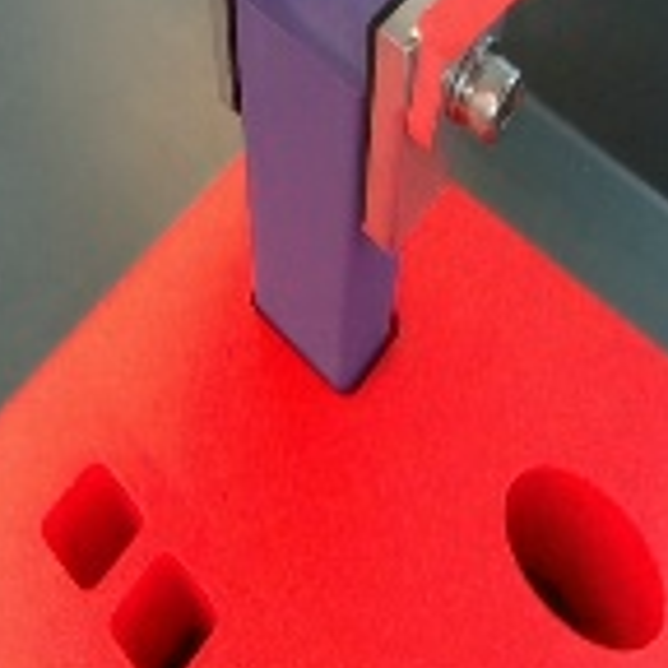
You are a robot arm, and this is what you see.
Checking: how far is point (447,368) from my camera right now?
7.3 inches
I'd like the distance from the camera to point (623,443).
7.1 inches
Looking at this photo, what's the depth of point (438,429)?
7.1 inches
